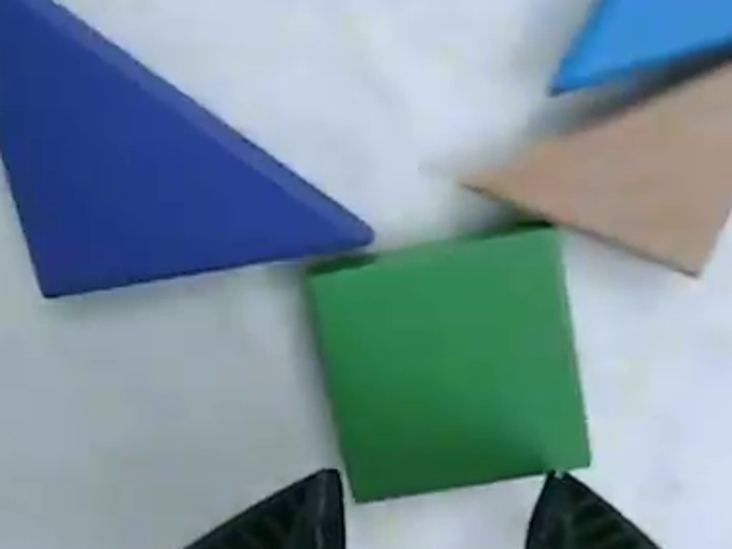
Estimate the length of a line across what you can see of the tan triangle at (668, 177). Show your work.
True size ≈ 2.3 cm
Opposite edges: (637, 100), (704, 264)
Size in the image = sqrt((704 - 637)^2 + (264 - 100)^2) = 177 px
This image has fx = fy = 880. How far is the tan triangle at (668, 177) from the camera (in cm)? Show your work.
Distance from the camera = focal length * true size / size in the image = 880 * 2.3 / 177 = 11.4 cm
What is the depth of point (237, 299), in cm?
13.0
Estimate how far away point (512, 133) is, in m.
0.120
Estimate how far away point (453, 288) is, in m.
0.119
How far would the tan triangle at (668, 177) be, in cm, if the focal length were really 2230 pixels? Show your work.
Distance from the camera = focal length * true size / size in the image = 2230 * 2.3 / 177 = 29.0 cm
